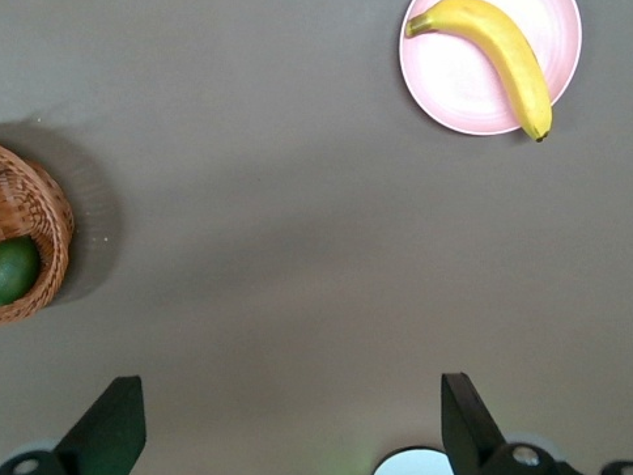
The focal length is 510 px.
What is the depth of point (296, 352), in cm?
69.1
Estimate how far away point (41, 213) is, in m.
0.631
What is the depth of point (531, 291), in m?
0.649
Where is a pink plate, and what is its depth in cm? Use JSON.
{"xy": [451, 79], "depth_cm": 58.7}
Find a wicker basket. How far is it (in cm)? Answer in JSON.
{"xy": [16, 199], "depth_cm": 62.9}
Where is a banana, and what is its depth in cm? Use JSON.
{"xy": [470, 18], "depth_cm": 53.9}
